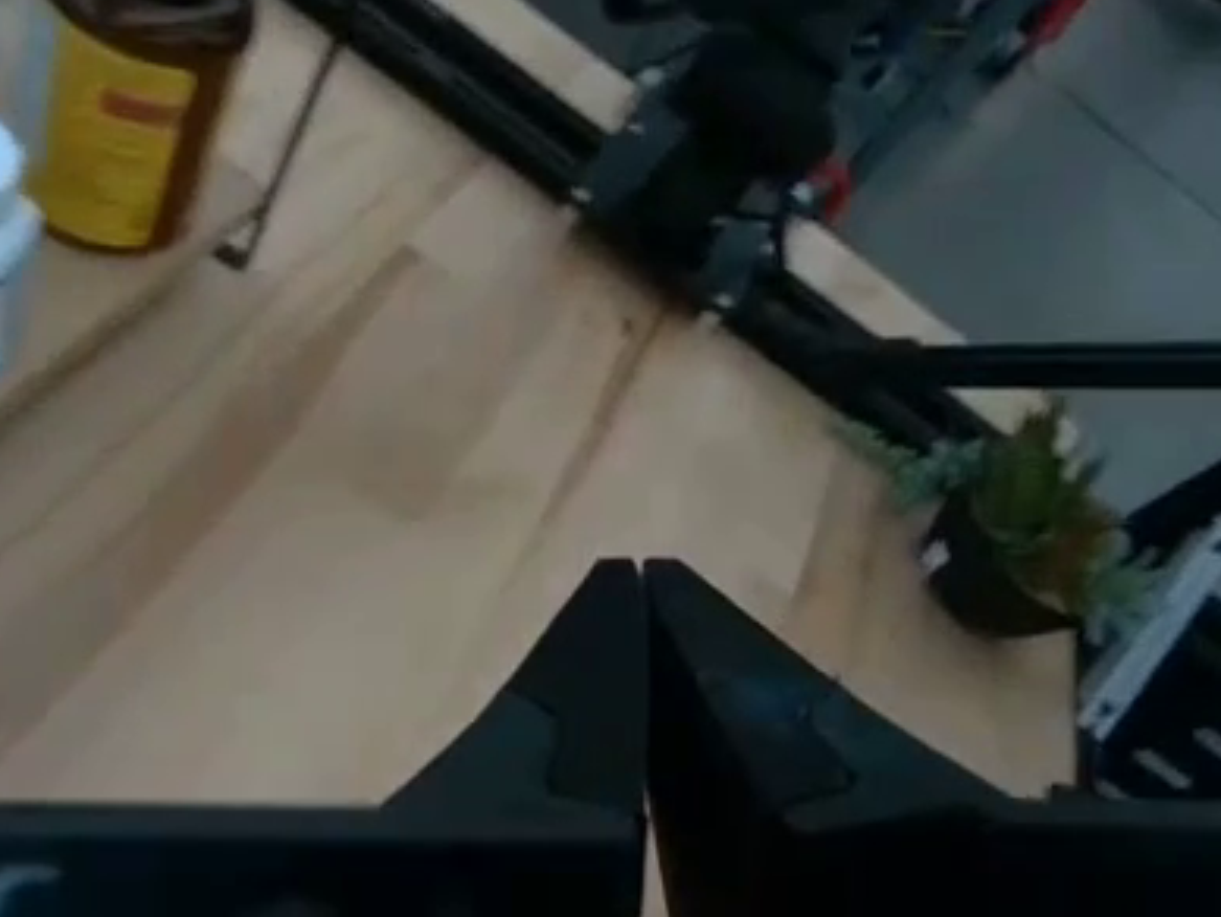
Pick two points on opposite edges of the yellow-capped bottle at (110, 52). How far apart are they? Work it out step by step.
Real span ≈ 6.7 cm
Endpoints: (28, 41), (237, 70)
Span in pixels = √((237 - 28)² + (70 - 41)²) = 211 px
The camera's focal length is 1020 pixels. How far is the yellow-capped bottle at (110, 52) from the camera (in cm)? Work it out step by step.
Distance = focal length × real span / span in pixels = 1020 × 6.7 / 211 = 32.4 cm
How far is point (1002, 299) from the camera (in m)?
2.977
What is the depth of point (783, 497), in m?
0.586
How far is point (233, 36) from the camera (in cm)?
34.5
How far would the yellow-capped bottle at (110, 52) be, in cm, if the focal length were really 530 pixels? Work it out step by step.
Distance = focal length × real span / span in pixels = 530 × 6.7 / 211 = 16.8 cm
